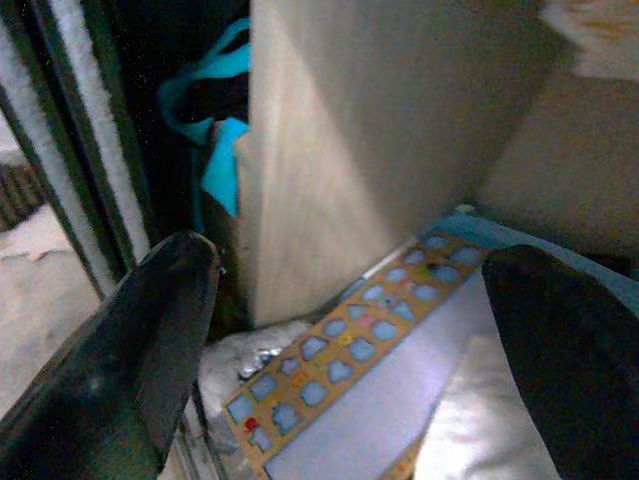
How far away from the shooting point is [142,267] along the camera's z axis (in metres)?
0.076

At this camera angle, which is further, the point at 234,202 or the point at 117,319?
the point at 234,202

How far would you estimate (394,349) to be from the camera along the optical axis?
1.468 feet

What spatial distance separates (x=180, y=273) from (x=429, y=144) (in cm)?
40.5

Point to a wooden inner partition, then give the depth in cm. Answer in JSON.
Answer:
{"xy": [349, 149], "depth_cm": 36.5}

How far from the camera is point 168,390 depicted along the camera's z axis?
71mm

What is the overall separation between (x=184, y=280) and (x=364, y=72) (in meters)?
0.271

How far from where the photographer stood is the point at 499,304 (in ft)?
0.310

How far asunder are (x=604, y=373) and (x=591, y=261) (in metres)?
0.458

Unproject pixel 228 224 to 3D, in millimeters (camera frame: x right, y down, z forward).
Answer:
(-91, -12, 402)

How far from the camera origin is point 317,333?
19.90 inches

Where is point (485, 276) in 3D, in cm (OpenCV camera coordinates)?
(4.2, 1.0, 10.3)

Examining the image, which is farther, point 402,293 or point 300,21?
point 402,293

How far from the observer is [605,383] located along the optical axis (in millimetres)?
62

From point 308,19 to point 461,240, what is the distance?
0.375m

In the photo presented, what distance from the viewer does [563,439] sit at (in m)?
0.072

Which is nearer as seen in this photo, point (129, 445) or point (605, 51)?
point (129, 445)

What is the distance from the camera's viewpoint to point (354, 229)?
19.03 inches
